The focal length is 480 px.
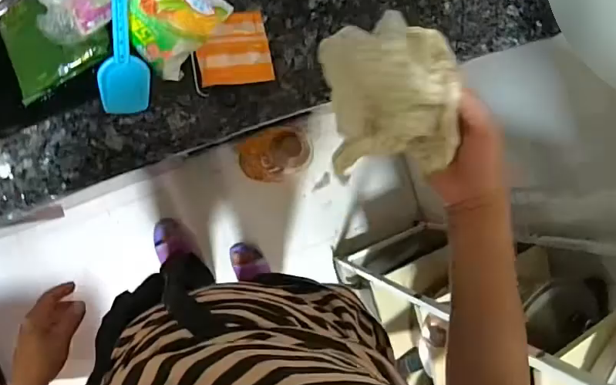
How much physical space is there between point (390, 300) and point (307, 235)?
0.42 metres

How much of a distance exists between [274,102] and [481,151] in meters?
0.29

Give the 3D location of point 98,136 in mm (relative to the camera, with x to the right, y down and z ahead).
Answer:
(-260, -73, 550)

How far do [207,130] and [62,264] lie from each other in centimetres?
93.0

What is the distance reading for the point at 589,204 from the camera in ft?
3.36

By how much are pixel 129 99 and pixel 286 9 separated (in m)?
0.24

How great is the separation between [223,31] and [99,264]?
0.94 meters

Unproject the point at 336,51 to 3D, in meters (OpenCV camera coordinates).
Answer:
(0.032, -0.143, 0.470)

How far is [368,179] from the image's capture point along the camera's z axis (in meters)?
1.46

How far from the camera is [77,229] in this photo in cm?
124.4

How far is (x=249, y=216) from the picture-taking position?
4.644 feet

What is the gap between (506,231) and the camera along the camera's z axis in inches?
16.04

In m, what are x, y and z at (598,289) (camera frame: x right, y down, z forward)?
(0.547, 0.165, 0.743)

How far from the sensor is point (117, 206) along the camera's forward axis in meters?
1.28

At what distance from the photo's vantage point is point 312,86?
1.989 feet

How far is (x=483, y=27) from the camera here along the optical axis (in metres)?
0.66

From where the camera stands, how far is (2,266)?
1.22 meters
